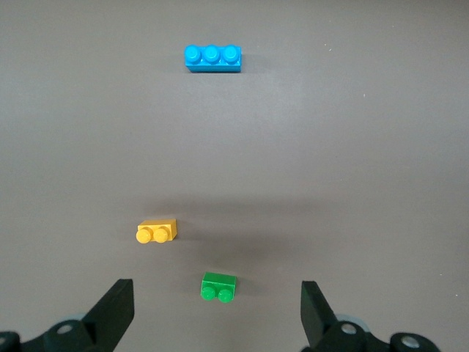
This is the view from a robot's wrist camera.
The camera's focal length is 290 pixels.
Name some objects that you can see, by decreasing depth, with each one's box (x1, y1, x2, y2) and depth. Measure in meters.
green toy brick: [201, 272, 237, 303], 0.527 m
yellow toy brick: [136, 219, 177, 244], 0.503 m
blue toy brick: [185, 45, 242, 73], 0.463 m

